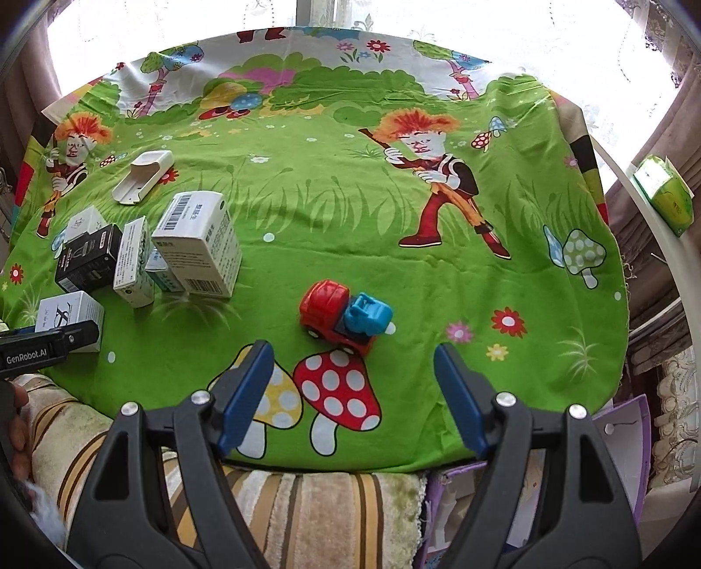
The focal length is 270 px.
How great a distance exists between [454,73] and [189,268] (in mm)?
524

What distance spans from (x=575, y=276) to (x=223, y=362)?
33.8 centimetres

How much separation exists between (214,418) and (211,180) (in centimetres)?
27.1

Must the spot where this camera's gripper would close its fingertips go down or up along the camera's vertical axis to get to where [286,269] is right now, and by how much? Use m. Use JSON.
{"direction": "up", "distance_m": 0.038}

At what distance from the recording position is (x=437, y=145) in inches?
12.88

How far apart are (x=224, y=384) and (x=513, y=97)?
0.457 metres

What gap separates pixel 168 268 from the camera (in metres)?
0.160

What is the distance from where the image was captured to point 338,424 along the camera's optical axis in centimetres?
14.9

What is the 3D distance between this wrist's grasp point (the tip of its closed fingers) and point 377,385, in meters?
0.054

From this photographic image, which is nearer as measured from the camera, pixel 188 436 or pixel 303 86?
pixel 188 436

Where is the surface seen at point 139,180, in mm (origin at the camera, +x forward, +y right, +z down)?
(247, -274, -117)

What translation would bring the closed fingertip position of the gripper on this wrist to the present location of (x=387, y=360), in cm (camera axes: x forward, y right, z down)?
(4.5, 2.1, 2.3)

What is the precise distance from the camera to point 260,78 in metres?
0.367

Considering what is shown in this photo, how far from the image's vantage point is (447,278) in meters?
0.216

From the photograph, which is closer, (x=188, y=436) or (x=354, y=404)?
(x=188, y=436)

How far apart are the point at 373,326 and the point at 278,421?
86mm

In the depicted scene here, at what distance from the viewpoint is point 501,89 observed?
0.295m

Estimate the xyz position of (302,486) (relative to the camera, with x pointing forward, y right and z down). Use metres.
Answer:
(0.111, -0.029, 0.117)

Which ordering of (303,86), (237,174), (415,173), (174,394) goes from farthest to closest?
(303,86) > (415,173) > (237,174) > (174,394)

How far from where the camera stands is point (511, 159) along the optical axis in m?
0.259

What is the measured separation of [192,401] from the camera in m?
0.066

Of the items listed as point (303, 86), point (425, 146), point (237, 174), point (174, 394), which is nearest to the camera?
point (174, 394)

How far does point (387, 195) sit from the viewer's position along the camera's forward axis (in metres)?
0.265

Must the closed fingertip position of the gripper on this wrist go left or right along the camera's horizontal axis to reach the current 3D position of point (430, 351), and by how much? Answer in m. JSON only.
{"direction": "right", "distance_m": 0.052}

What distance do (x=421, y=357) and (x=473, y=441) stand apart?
113 mm

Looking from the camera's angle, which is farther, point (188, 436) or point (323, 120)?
point (323, 120)

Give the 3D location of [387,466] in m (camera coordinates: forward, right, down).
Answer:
(0.137, 0.021, 0.123)
